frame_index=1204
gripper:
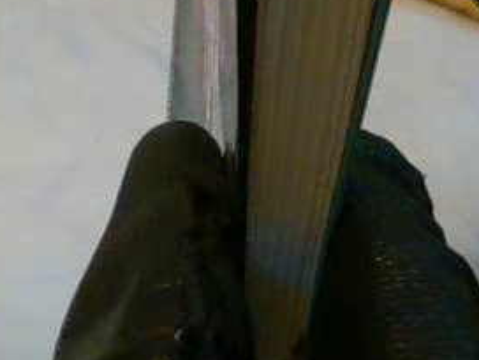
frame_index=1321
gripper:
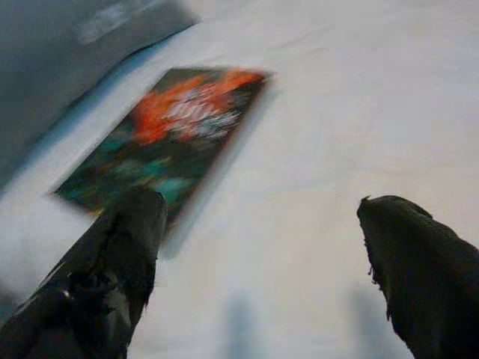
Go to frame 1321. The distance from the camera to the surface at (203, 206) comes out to 25 cm.
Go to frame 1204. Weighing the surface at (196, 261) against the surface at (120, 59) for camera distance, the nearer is the surface at (196, 261).
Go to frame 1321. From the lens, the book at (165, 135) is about 29 cm away.
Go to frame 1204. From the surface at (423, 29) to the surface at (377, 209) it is 47 cm.
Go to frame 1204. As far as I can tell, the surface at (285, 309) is 7 cm from the camera.
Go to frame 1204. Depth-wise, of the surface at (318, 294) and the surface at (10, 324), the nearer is the surface at (318, 294).
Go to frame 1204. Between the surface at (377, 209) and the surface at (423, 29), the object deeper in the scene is the surface at (423, 29).
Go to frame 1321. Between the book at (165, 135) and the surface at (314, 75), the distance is 17 cm.
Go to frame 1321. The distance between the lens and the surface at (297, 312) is 19 cm.
